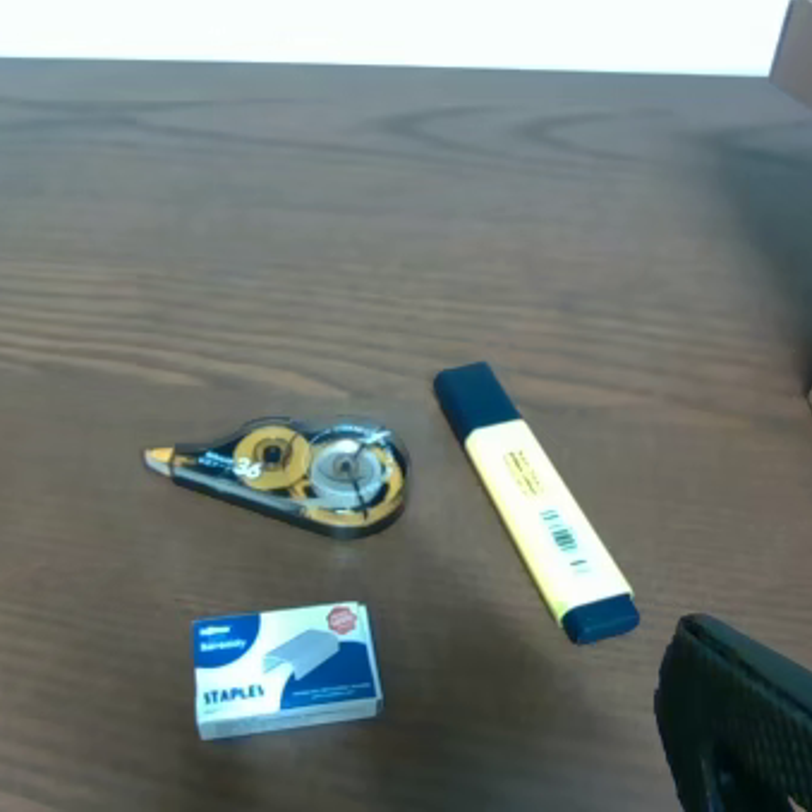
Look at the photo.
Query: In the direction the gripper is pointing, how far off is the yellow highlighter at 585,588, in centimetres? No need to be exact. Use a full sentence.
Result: Only counting the approach direction, the yellow highlighter at 585,588 is forward of the fingertip plane by 12 cm.
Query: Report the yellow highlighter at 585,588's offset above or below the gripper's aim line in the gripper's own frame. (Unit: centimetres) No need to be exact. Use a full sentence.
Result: The gripper's vertical error to the yellow highlighter at 585,588, expressed in its own frame, is 9 cm down.
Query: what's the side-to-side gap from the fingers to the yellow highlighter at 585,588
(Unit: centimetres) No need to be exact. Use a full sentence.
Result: The TCP must translate sideways to align with the yellow highlighter at 585,588, by 9 cm to the right.
